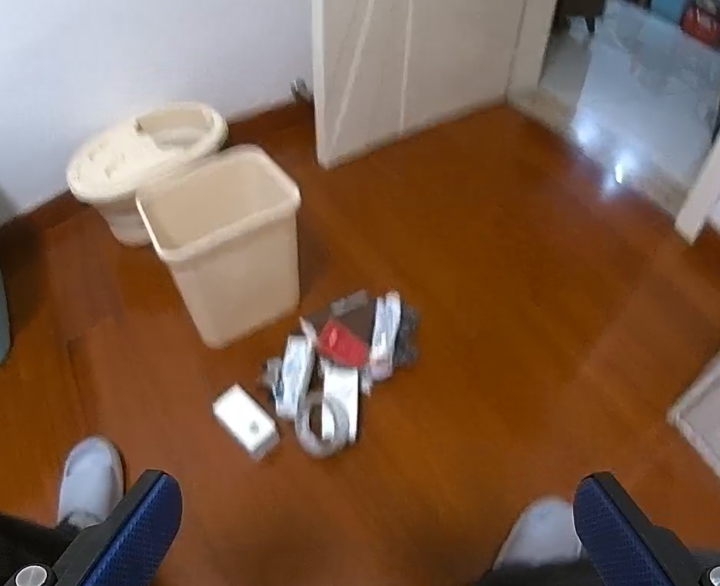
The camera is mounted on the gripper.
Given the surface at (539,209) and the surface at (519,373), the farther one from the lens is the surface at (539,209).
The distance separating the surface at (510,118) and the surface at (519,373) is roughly 38.3 inches.
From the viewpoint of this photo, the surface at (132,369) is 31.9 inches away.
